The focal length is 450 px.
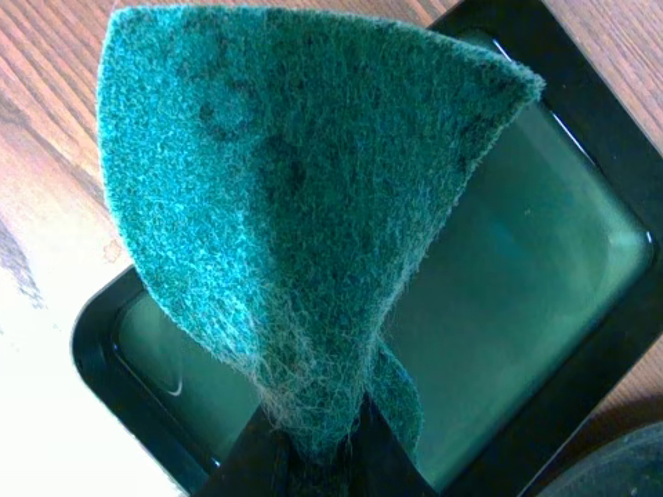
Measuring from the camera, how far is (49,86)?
20.9 centimetres

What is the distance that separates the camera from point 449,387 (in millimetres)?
237

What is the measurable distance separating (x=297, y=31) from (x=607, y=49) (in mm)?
282

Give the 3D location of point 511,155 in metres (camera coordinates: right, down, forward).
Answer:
(0.101, -0.052, 0.255)

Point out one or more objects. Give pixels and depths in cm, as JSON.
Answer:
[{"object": "green tray", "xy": [645, 249], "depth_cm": 26.2}]

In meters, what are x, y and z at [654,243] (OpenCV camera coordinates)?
(0.184, -0.003, 0.260)

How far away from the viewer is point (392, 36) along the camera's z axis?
0.072 m

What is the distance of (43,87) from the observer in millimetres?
208

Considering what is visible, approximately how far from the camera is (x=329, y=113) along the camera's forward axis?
7.2cm

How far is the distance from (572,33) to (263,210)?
283mm

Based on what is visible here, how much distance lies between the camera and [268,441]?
67 mm

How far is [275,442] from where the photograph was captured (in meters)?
0.067

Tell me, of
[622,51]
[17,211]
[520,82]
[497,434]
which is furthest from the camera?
[622,51]

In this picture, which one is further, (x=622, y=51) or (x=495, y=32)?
(x=622, y=51)

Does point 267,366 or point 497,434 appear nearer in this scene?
point 267,366

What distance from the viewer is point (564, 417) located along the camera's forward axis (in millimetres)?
217

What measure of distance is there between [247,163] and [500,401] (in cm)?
22.1

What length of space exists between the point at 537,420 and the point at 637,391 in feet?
0.278
